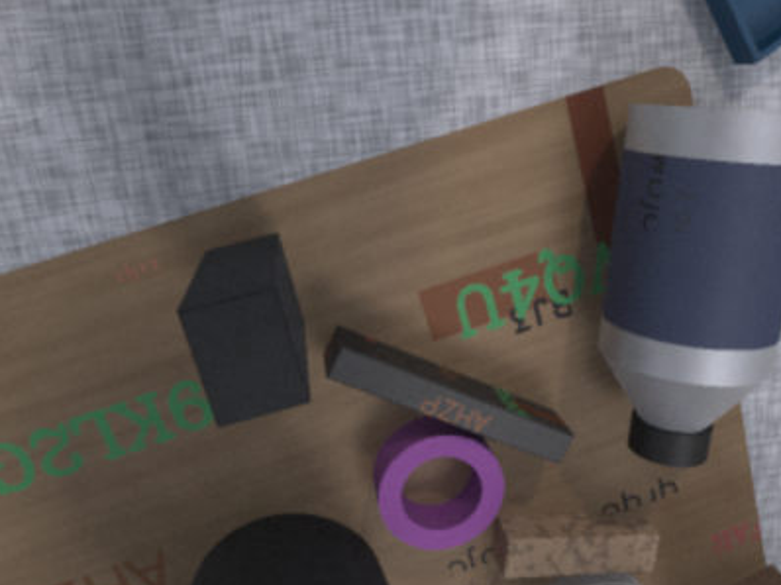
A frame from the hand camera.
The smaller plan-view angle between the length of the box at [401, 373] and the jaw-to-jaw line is 26 deg.
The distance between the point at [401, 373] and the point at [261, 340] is 7.6cm.
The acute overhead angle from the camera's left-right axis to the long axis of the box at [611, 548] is 4 deg.
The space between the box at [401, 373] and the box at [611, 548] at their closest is 3.6cm.
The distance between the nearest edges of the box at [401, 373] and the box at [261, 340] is 1.1cm.
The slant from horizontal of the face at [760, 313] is 14 deg.
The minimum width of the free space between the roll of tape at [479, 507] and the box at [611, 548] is 1.2cm.
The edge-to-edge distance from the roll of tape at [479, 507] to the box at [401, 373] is 0.5cm.
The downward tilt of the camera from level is 73 deg.
